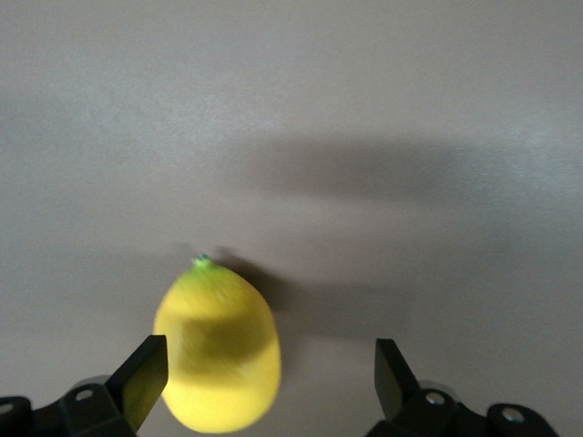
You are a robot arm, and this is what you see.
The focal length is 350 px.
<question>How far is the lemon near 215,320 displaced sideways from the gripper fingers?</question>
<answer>Approximately 0.026m to the left.</answer>
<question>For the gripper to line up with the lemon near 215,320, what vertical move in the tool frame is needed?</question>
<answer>Jog 0.017m up.</answer>
